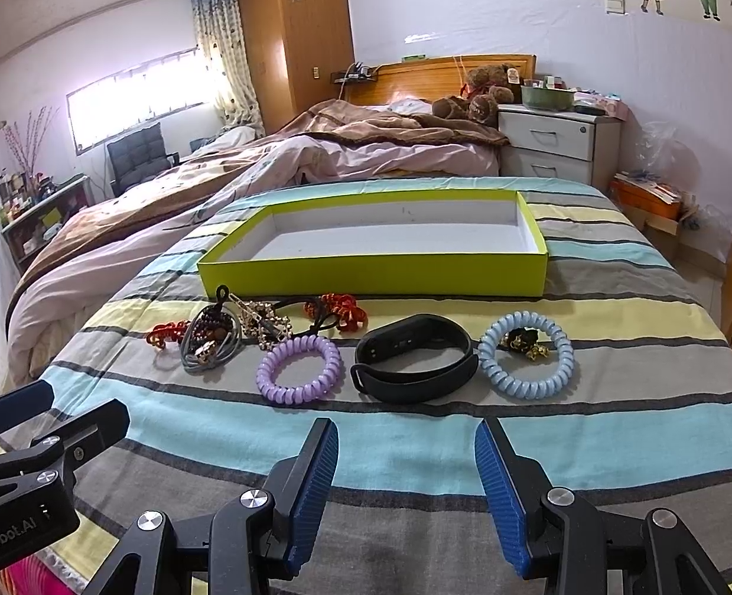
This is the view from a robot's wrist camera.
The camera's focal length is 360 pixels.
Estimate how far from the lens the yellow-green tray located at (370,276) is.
25.7 centimeters
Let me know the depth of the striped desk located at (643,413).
13.9 centimeters
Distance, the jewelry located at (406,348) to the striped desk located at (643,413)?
13.9 centimeters
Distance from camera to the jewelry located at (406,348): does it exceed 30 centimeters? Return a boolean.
false
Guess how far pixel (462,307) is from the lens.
24.0 centimeters
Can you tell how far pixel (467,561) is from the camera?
10.3 centimeters
